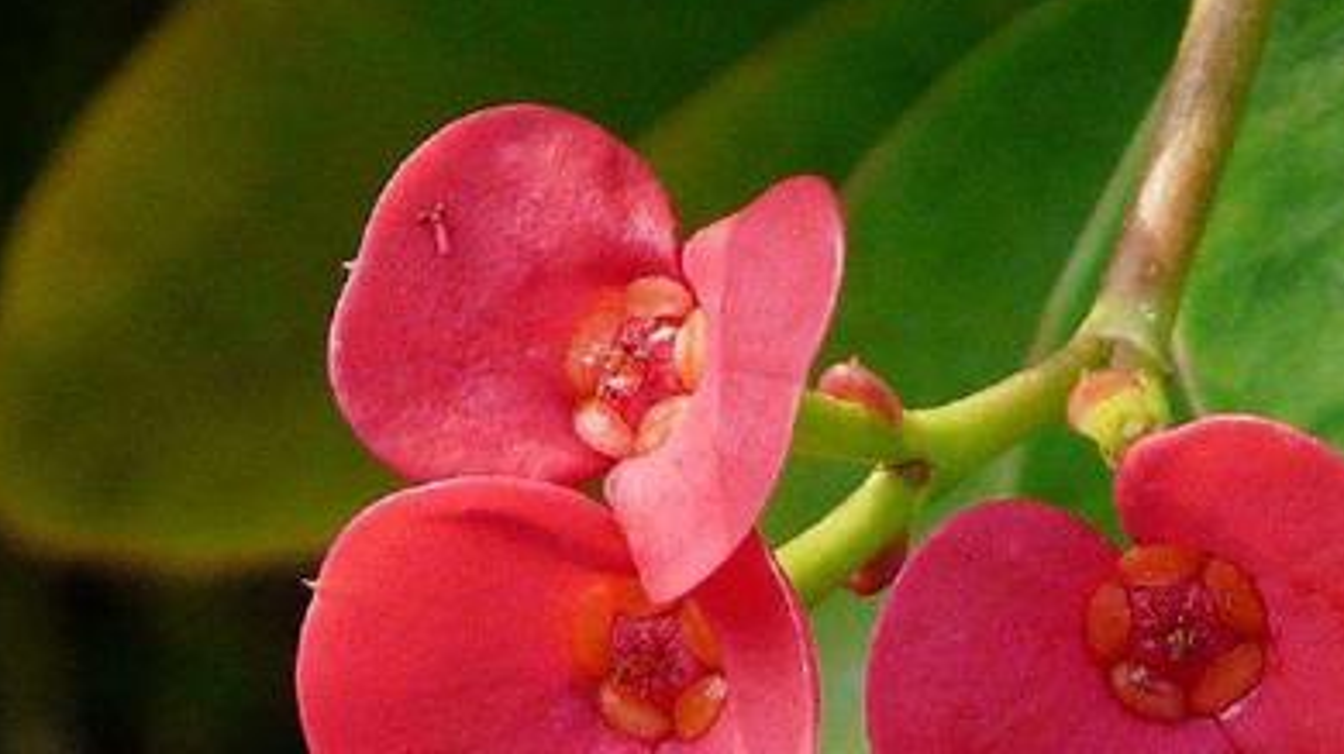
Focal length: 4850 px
Q: Quick check: width of the red flower near (584, 328)? Give it in metres. Number only.
A: 0.014
Q: What does the red petal near (739, 383) measure lengthwise? Give it in metres. Number only.
A: 0.013
